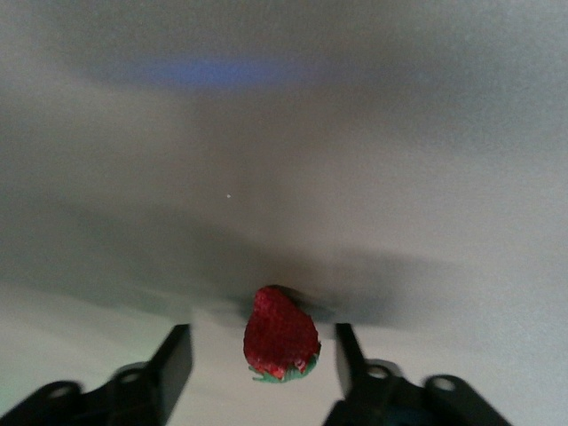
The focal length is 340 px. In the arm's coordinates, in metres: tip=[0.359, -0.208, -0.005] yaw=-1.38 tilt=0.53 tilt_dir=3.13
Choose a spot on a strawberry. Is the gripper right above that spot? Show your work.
Strawberry: at (280, 335)
Spot straight below the gripper: (263, 339)
Gap right in the image ≈ 0.009 m
Gap up in the image ≈ 0.022 m
Image right, in the arm's axes = (cos(yaw), sin(yaw)) = (cos(-1.38), sin(-1.38)) = (0.190, -0.982)
Image up, in the arm's axes = (-sin(yaw), cos(yaw)) = (0.982, 0.190)
Move = gap right × image right + gap up × image up = 0.009 × (0.190, -0.982) + 0.022 × (0.982, 0.190) = (0.023, -0.005) m
New position = tip + move = (0.359, -0.208) + (0.023, -0.005) = (0.382, -0.213) m
Distance to move = √(0.023² + (-0.005)²) = 0.024 m
Lined up (within 0.02 m)? 0.024 ≥ 0.02, so no
